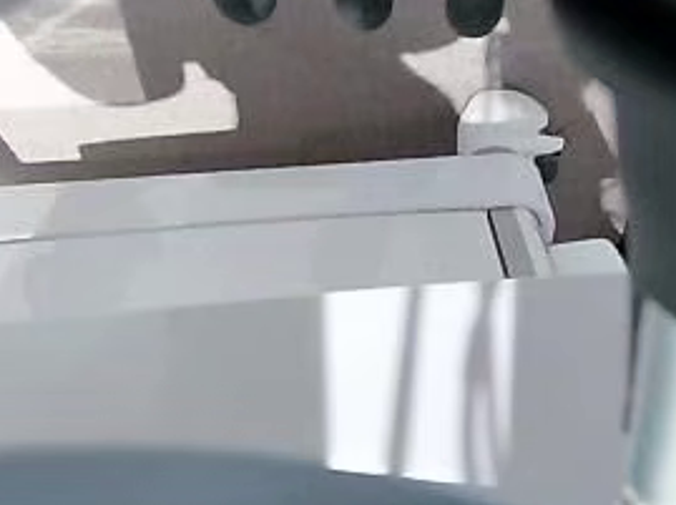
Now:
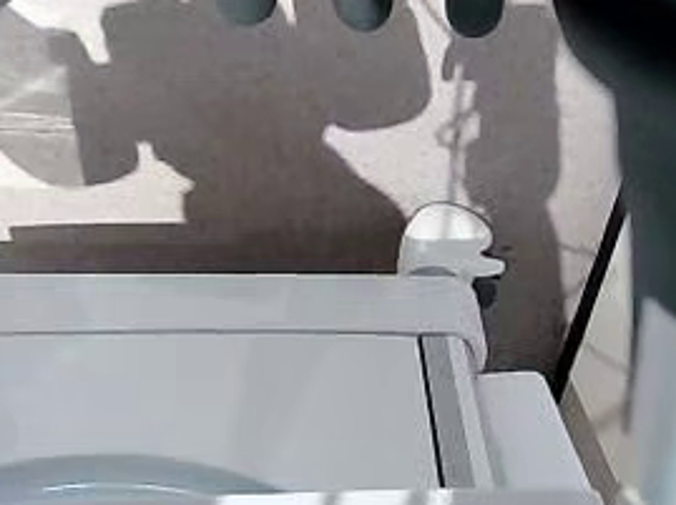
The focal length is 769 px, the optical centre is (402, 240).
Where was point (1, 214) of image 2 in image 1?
[68, 134]
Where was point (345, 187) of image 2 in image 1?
[396, 82]
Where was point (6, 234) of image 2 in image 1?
[75, 153]
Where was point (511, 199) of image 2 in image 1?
[565, 80]
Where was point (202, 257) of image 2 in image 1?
[263, 161]
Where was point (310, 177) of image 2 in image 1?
[362, 75]
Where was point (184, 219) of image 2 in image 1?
[242, 126]
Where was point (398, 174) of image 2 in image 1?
[449, 59]
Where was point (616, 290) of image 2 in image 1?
out of view
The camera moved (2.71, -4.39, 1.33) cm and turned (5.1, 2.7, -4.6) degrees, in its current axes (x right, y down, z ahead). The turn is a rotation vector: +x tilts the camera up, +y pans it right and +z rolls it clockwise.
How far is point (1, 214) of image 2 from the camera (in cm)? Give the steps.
In image 1: (68, 134)
Lens distortion: small
Corrected for the turn = (68, 134) rotated by (-5.1, -2.7, 4.6) degrees = (35, 173)
Disparity in y = 173 - 214 = -41 px
Pixels from centre = 173 - 240 = -67 px
Depth = (focal length · move down - pixels from centre · move ahead) / disparity = (769 · (-4.39) - (-67) · 1.33) / (-41) = (-3375.91 - (-89.11)) / (-41) = -3286.8 / (-41) = 80.2 cm
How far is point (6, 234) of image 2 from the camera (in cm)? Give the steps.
In image 1: (75, 153)
Lens distortion: small
Corrected for the turn = (75, 153) rotated by (-5.1, -2.7, 4.6) degrees = (40, 193)
Disparity in y = 193 - 234 = -41 px
Pixels from centre = 193 - 240 = -47 px
Depth = (focal length · move down - pixels from centre · move ahead) / disparity = (769 · (-4.39) - (-47) · 1.33) / (-41) = (-3375.91 - (-62.51)) / (-41) = -3313.4 / (-41) = 80.8 cm
